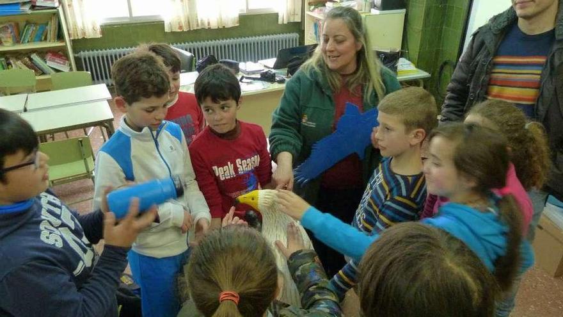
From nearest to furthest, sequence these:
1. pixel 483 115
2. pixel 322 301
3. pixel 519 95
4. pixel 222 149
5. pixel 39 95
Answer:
pixel 322 301
pixel 483 115
pixel 222 149
pixel 519 95
pixel 39 95

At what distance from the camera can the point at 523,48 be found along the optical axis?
1849 mm

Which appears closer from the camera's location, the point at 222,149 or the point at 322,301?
the point at 322,301

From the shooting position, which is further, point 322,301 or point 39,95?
point 39,95

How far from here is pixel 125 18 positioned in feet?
17.4

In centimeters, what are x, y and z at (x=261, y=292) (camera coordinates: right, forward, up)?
(-4, 85, -30)

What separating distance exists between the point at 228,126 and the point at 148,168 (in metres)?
0.37

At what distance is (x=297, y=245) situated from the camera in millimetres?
1323

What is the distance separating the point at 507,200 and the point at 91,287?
3.86ft

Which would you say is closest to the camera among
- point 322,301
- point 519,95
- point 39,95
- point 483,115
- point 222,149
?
point 322,301

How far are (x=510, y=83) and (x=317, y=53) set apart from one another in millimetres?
976

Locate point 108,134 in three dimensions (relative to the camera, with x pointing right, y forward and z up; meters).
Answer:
(-1.43, 3.18, 0.20)

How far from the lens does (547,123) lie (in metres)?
1.82

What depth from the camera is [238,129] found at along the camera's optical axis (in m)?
1.64

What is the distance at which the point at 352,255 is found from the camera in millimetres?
1200

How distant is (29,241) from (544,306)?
8.62 ft

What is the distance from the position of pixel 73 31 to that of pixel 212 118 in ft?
14.5

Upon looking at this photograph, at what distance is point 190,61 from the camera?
12.2ft

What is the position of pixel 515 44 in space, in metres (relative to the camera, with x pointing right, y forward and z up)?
(1.14, 1.87, 0.55)

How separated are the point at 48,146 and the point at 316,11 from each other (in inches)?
153

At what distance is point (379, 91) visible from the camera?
170 centimetres

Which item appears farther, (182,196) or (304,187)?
(304,187)

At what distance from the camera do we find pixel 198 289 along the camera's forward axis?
85 cm
